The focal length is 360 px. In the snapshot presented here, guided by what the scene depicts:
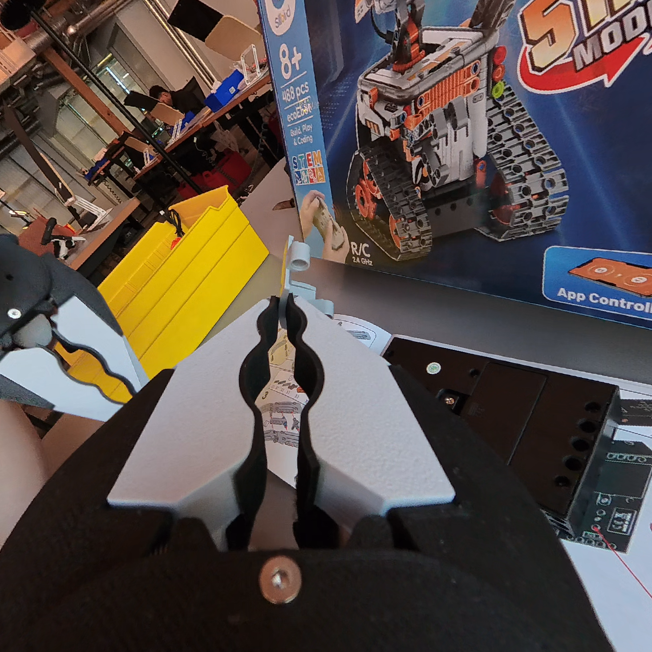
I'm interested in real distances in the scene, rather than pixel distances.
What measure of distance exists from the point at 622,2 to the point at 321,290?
10.21 inches

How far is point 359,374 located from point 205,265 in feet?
1.195

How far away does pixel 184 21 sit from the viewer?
194.5 centimetres

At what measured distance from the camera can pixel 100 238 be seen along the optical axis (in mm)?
1382

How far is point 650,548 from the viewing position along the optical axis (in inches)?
5.38

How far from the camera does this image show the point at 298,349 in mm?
105

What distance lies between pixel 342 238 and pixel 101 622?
27.7 cm

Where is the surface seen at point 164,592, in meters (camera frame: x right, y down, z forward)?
(-0.022, 0.036, 0.046)

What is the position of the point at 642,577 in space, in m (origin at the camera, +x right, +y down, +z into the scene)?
(0.106, 0.085, 0.133)

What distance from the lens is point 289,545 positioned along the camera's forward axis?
207 millimetres

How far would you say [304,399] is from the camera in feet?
0.820

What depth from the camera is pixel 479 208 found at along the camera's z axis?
191mm

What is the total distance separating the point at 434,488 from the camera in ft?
0.224

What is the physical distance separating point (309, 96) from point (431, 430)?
26.6 centimetres

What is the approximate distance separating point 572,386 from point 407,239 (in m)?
0.122

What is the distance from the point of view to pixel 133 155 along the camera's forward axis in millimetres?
4491

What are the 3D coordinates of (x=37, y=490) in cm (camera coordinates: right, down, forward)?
(-28.0, 15.9, 31.7)

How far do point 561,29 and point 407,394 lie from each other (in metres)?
0.147
